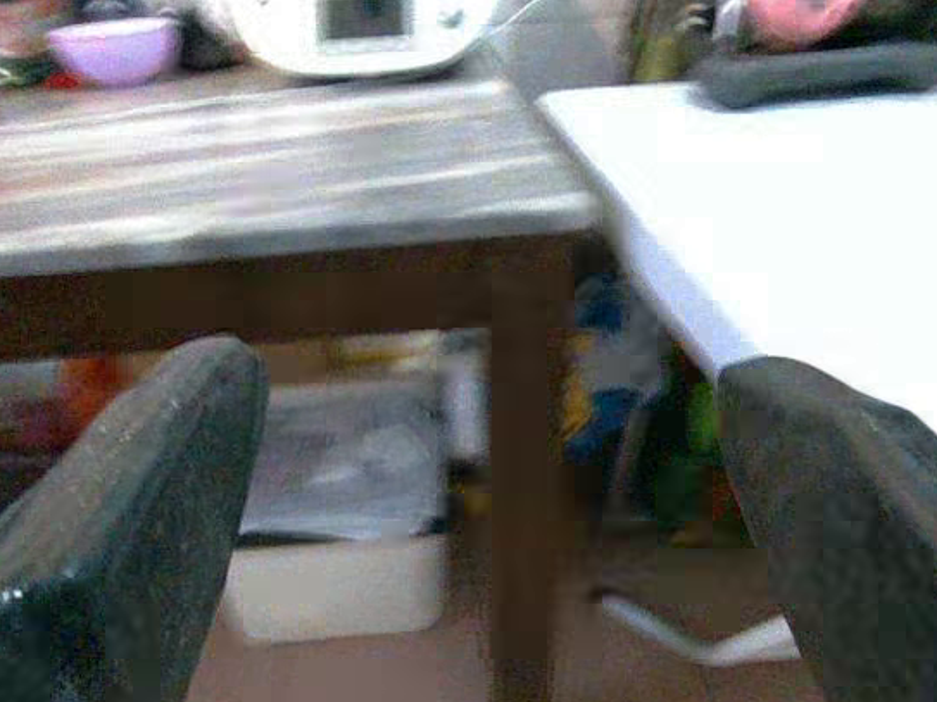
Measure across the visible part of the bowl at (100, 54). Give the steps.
Real span ≈ 15.3 cm
Edges: (58, 59), (178, 47)
Span in pixels = sqrt((178 - 58)^2 + (59 - 47)^2) = 121 px
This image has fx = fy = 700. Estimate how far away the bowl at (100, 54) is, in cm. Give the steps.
Distance = focal length * real span / span in pixels = 700 * 15.3 / 121 = 88.5 cm
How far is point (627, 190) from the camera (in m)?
0.440
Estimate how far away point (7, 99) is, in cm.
86.3
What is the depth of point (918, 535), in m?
0.062
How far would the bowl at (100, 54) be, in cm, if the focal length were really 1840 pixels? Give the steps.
Distance = focal length * real span / span in pixels = 1840 * 15.3 / 121 = 232.7 cm
